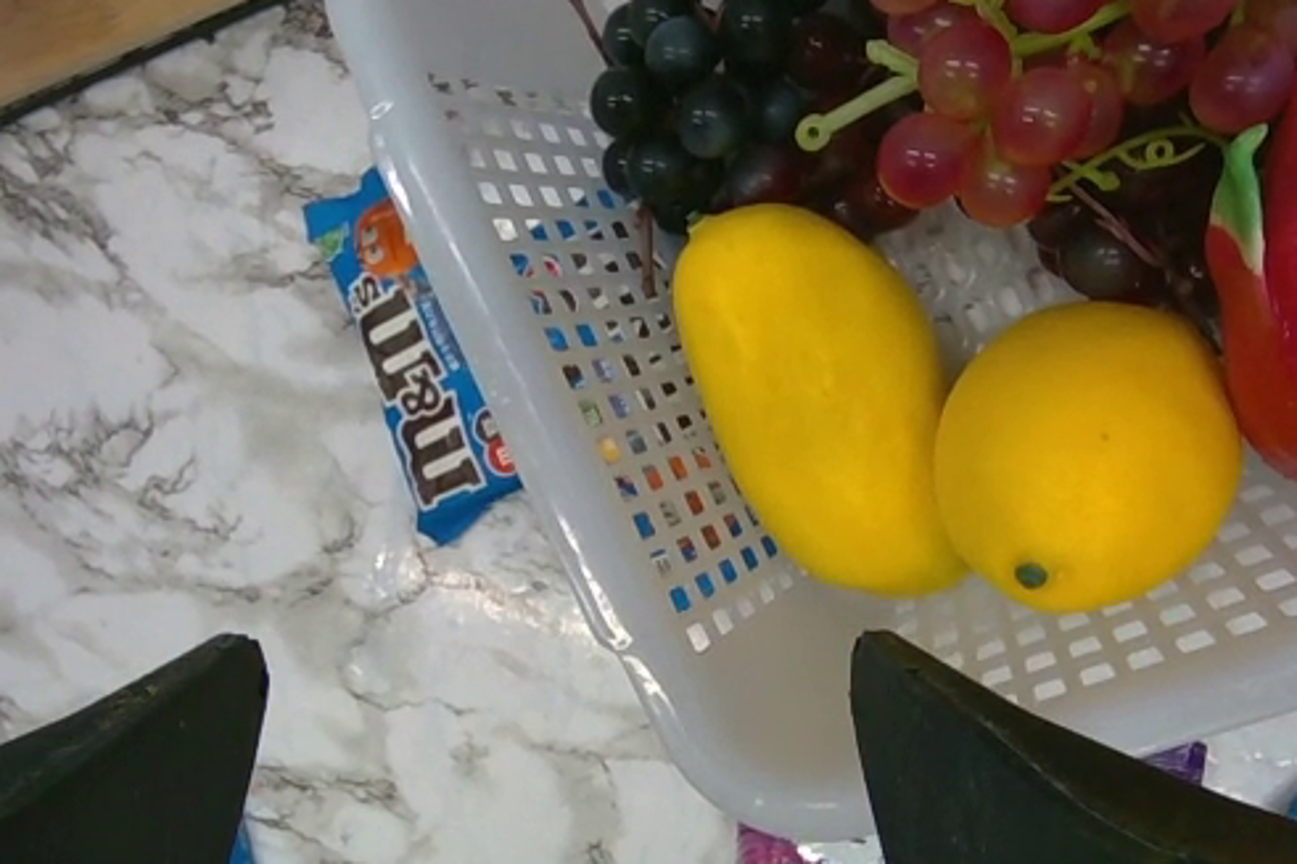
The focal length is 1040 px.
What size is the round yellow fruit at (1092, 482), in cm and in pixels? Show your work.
Physical size ~ 7.1 cm
Opposite edges: (1037, 311), (1130, 601)
Apparent size = sqrt((1130 - 1037)**2 + (601 - 311)**2) = 305 px
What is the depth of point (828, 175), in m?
0.281
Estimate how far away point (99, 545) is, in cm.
44.2
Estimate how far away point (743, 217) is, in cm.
27.1
